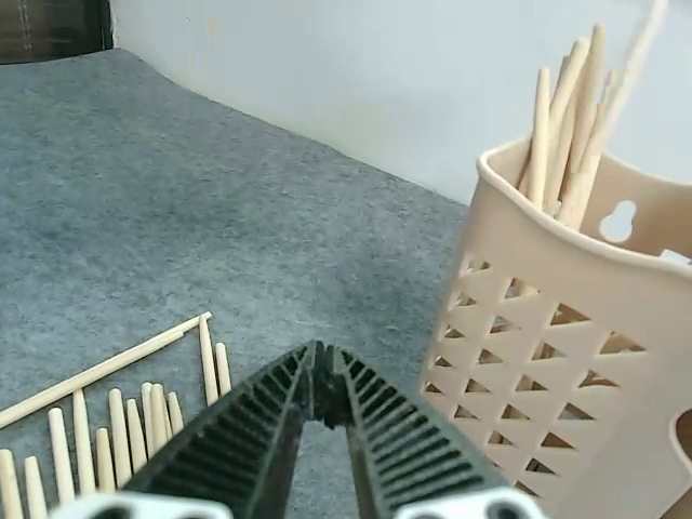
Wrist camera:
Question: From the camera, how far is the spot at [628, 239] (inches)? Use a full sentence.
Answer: The spot at [628, 239] sits 7.6in from the camera.

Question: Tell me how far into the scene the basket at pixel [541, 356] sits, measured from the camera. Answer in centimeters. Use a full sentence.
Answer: The basket at pixel [541, 356] has a depth from the camera of 15.8cm.

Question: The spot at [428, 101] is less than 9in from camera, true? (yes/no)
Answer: no

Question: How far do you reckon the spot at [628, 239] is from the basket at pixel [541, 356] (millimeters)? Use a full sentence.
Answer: From the spot at [628, 239] to the basket at pixel [541, 356] it is 71mm.

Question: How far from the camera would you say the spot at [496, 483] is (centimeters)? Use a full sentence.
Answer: From the lens, the spot at [496, 483] is about 8.1cm away.

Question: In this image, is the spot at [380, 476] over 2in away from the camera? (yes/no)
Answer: yes

